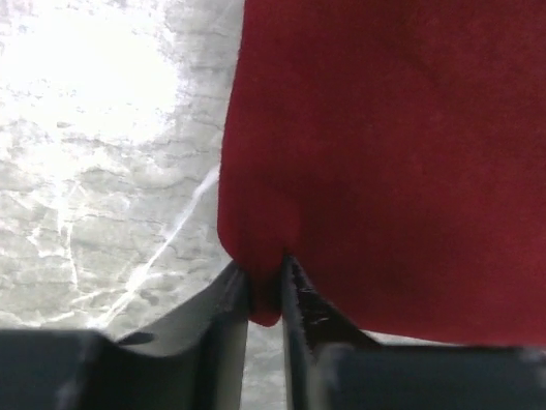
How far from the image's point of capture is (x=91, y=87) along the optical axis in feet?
0.38

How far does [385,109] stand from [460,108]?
24mm

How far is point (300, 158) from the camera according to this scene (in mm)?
128

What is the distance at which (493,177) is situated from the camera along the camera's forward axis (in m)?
0.14

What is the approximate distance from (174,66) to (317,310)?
7.7 centimetres

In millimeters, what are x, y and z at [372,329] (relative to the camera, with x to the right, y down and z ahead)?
(42, 52, 167)

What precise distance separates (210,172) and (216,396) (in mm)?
74

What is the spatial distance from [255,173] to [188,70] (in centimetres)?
3.6

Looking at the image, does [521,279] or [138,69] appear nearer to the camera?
[138,69]

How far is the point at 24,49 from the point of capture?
0.363 ft

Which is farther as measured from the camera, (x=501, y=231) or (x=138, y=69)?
(x=501, y=231)

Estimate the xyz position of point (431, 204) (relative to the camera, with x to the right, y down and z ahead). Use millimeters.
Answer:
(55, 0, 139)

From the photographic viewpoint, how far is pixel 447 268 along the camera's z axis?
15.5cm

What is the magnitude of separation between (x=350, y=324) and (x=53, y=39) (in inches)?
4.15

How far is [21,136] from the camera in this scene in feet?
0.40

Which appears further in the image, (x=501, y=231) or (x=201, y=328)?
(x=501, y=231)

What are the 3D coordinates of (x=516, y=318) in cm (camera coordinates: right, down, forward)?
(10.6, 4.9, 17.1)

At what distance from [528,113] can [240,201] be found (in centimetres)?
9.5

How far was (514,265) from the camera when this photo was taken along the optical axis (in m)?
0.16

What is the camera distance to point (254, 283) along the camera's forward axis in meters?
0.14

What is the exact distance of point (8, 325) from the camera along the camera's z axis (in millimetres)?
159

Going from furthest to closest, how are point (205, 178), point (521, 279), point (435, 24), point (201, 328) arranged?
point (521, 279)
point (205, 178)
point (435, 24)
point (201, 328)

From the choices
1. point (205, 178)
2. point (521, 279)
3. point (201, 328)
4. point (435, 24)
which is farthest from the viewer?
point (521, 279)
